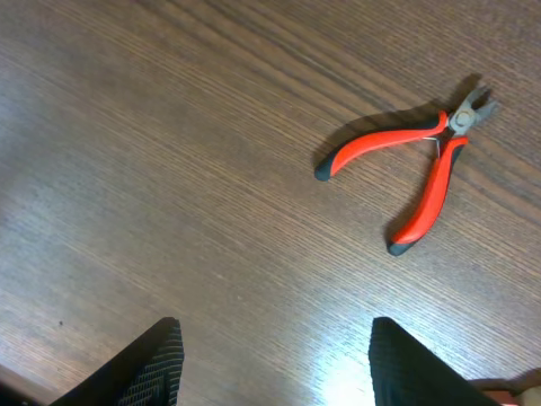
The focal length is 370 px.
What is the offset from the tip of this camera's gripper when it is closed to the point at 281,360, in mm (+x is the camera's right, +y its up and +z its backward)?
(8, -81, -173)

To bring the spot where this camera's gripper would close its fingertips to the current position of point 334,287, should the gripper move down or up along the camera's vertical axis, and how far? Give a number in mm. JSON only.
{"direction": "down", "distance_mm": 23}

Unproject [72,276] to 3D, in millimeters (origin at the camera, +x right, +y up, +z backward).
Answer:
(-149, -56, -275)

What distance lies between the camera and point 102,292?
0.901 feet

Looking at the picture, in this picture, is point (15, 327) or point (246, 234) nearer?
point (246, 234)

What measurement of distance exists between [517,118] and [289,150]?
5.46 inches

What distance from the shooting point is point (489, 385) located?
0.828 ft

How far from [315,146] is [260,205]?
5.3 centimetres

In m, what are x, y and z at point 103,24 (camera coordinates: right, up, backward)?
(-0.109, 0.116, -0.236)

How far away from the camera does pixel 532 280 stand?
235 mm

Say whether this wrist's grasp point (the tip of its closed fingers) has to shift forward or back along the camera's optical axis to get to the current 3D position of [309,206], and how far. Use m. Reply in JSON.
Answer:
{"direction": "forward", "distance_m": 0.148}

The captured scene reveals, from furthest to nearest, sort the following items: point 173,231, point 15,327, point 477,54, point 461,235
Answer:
point 15,327
point 173,231
point 461,235
point 477,54

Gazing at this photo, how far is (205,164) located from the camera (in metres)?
0.246

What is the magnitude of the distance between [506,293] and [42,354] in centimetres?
35.0

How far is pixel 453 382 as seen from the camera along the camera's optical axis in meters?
0.061

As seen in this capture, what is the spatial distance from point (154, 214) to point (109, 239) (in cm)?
4.1

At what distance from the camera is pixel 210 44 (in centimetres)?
23.0

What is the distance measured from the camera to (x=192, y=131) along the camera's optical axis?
0.242 m

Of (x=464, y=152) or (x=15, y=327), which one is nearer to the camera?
(x=464, y=152)

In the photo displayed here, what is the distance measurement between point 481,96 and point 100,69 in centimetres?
24.2

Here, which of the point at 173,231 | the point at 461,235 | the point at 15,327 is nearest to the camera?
the point at 461,235

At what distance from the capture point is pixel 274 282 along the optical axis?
0.257 metres

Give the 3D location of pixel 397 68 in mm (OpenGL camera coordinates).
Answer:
(77, 81, -220)

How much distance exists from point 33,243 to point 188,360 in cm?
14.7

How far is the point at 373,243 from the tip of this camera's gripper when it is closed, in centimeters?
16.3

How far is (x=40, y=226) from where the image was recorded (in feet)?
0.886

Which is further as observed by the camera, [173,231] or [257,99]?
[173,231]
